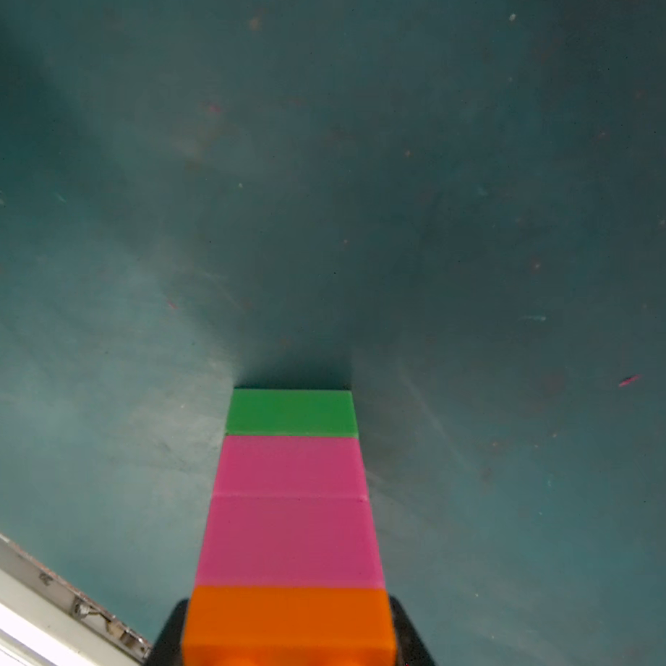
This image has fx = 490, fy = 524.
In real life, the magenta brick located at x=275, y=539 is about 0.029 m long.
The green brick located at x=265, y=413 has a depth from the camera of 0.117 m.
